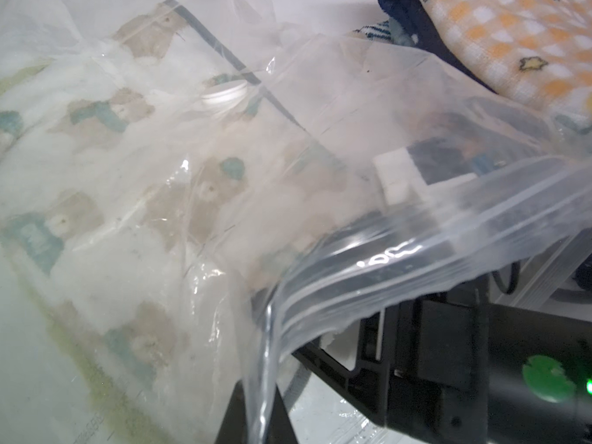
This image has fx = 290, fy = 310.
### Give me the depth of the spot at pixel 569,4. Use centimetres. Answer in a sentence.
From the lens, the spot at pixel 569,4 is about 30.5 cm away.

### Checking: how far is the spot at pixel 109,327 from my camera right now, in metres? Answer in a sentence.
The spot at pixel 109,327 has a depth from the camera of 0.195 m.

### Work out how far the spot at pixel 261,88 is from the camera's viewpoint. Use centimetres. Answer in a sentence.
In camera coordinates, the spot at pixel 261,88 has a depth of 29.5 cm.

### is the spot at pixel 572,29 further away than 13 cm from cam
yep

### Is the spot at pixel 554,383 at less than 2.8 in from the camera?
nope

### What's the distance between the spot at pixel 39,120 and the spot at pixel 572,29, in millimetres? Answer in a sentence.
distance from the spot at pixel 39,120 to the spot at pixel 572,29 is roughly 448 mm

